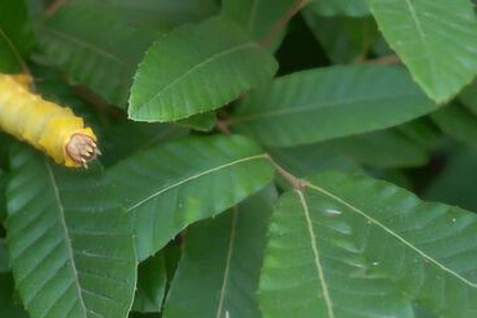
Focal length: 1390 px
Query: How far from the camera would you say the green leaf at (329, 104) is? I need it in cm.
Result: 40.9
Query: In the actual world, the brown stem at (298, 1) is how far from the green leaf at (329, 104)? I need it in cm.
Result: 3.2
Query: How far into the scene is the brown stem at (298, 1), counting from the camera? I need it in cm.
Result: 40.7
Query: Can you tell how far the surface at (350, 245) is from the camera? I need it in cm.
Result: 35.6
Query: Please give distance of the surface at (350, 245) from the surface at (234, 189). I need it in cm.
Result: 3.5
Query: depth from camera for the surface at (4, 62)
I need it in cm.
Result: 39.7
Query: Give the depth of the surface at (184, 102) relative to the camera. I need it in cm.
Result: 36.4
